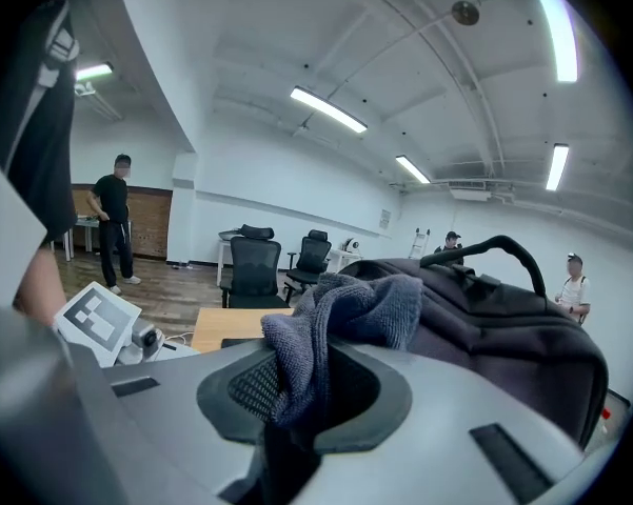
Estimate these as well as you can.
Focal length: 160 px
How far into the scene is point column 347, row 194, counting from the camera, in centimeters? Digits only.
392.0
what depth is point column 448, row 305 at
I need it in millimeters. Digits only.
131
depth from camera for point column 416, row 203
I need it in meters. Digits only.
4.476
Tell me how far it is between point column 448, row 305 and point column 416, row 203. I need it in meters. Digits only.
5.515
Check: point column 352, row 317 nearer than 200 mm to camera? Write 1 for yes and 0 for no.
1
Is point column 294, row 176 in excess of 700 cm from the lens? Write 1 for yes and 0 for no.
0
